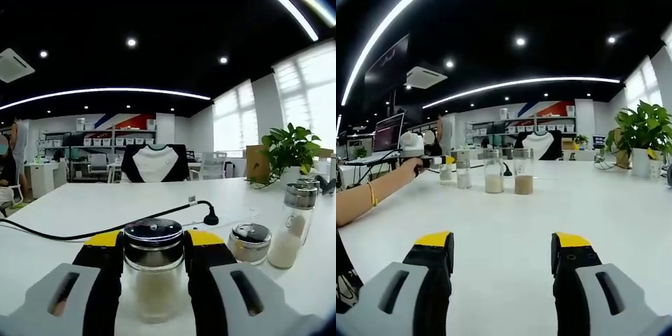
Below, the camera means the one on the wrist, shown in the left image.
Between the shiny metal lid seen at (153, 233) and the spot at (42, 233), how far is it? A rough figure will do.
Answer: 26 cm.
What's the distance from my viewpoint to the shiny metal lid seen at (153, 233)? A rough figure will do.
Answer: 9 cm.
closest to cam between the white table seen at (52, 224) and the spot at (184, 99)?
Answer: The white table seen at (52, 224).
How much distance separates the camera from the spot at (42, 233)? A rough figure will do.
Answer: 19 cm.
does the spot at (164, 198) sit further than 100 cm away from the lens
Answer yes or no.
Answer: No.
